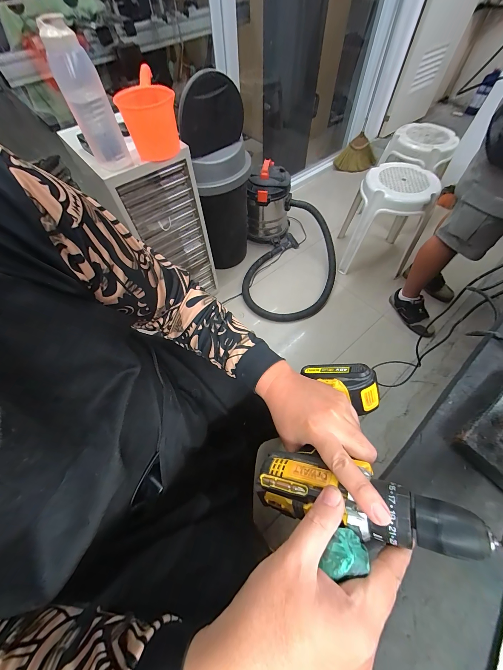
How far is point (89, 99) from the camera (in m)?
0.575
